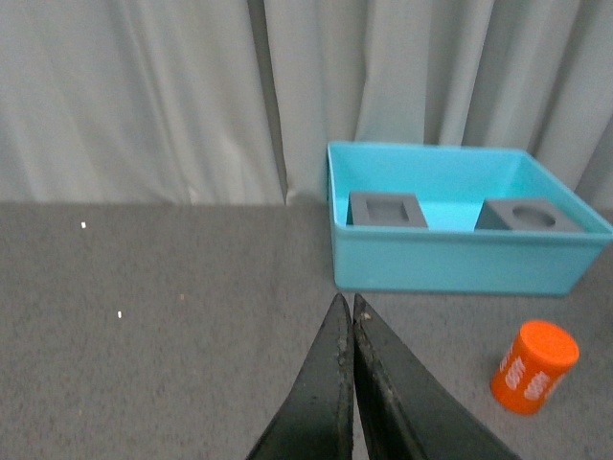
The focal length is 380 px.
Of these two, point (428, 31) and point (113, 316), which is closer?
point (113, 316)

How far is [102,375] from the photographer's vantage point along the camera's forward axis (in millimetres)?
371

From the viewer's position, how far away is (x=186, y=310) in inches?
17.48

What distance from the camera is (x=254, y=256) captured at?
53.2 cm

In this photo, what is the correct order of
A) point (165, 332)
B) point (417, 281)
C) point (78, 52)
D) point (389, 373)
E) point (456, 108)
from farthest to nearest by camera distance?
point (456, 108) → point (78, 52) → point (417, 281) → point (165, 332) → point (389, 373)

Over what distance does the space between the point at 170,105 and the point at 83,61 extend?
122 mm

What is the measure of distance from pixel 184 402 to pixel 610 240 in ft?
1.57

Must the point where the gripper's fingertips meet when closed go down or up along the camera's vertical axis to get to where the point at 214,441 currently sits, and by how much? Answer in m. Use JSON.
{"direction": "down", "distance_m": 0.156}

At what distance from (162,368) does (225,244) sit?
211 mm

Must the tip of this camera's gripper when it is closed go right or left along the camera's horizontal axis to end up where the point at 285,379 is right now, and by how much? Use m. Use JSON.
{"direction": "left", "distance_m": 0.030}

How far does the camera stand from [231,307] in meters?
0.45

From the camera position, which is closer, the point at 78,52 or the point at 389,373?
the point at 389,373

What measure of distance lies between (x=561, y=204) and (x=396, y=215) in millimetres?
234

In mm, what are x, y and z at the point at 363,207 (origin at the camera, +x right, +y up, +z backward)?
(73, 36, -484)

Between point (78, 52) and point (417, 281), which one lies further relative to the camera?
point (78, 52)

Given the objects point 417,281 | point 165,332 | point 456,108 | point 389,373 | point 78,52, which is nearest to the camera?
point 389,373

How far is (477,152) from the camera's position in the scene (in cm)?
61.2

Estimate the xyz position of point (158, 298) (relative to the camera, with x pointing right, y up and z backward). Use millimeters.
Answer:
(-177, -75, -459)

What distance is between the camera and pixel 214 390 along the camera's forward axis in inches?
14.23

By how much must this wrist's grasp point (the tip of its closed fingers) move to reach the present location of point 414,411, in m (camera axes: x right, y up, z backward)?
(0.007, -0.010, 0.040)

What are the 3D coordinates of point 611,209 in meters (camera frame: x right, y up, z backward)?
(0.541, 0.047, -0.671)

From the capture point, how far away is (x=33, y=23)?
19.22 inches

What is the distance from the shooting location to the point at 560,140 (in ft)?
2.02

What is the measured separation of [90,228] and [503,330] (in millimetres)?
582

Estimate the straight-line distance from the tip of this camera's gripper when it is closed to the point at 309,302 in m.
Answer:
0.36

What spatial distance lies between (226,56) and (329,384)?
528 millimetres

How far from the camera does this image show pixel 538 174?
568mm
